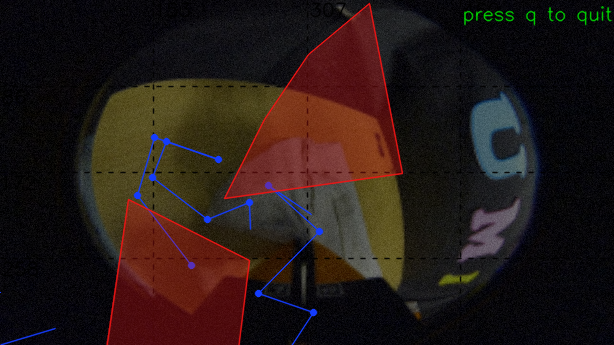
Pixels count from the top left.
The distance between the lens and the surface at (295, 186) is 0.15 metres.
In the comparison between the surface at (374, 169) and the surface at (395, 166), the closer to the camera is the surface at (374, 169).
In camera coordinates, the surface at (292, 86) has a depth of 0.49 metres.
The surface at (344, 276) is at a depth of 0.07 metres.
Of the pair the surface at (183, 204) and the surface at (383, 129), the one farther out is the surface at (383, 129).
